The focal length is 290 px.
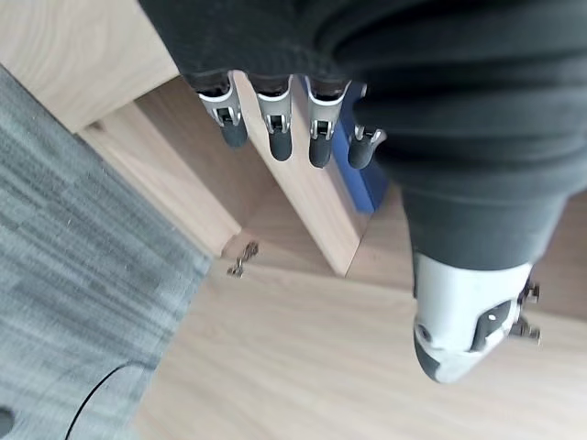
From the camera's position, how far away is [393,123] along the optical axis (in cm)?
6.1

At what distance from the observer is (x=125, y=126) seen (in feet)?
1.908

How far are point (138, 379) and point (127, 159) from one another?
51.7 centimetres

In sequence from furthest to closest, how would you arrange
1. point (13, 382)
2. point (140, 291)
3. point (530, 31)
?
1. point (140, 291)
2. point (13, 382)
3. point (530, 31)

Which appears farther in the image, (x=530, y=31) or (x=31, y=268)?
(x=31, y=268)

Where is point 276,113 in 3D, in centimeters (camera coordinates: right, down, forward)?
(-1.3, -7.0, 16.3)

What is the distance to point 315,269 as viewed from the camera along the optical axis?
0.601 m

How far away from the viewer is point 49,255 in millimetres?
567

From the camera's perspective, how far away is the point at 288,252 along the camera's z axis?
65.8 centimetres

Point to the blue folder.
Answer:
(359, 179)

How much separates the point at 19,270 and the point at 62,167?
21.1cm

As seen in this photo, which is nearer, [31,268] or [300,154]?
[300,154]

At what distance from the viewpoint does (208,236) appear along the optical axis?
75.4 centimetres

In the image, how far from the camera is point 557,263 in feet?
1.350

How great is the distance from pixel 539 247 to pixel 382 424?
45.4 cm

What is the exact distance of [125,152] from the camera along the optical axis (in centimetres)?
58.6

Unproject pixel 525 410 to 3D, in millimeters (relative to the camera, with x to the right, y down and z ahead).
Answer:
(277, 213, 358)

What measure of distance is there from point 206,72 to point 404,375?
1.553 ft
